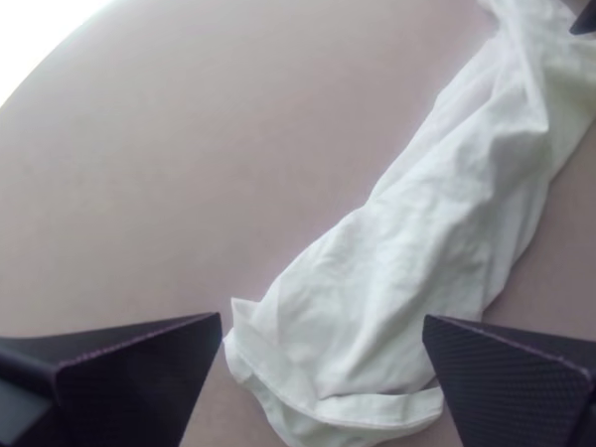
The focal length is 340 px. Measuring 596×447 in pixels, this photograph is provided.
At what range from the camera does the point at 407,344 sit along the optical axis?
19.7 centimetres

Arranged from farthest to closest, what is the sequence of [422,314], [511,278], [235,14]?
[235,14]
[511,278]
[422,314]

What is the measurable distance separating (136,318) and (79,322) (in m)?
0.059

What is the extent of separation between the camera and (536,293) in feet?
0.795

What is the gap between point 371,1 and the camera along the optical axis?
305 mm

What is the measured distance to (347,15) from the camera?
29.9cm

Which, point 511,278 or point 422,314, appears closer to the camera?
point 422,314

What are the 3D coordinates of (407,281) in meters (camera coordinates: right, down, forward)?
(0.065, 0.035, 0.195)

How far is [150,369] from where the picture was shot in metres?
0.068

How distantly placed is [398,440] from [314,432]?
74mm

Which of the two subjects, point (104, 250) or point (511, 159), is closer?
point (511, 159)

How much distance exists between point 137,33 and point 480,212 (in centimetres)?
36.6

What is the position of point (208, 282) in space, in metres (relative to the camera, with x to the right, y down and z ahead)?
(-0.067, 0.043, 0.245)

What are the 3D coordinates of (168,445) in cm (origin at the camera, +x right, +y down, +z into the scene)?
(-3.5, 5.7, 7.1)

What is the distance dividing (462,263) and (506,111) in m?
0.122

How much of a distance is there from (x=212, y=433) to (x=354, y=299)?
6.03 inches

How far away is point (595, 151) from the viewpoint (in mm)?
274

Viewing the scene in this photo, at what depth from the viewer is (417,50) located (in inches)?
11.45

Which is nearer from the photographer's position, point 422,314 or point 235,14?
point 422,314

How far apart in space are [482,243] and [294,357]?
147 millimetres

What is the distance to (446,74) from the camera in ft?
0.935

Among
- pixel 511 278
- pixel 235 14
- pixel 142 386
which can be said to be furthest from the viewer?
pixel 235 14

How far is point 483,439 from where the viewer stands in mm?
63
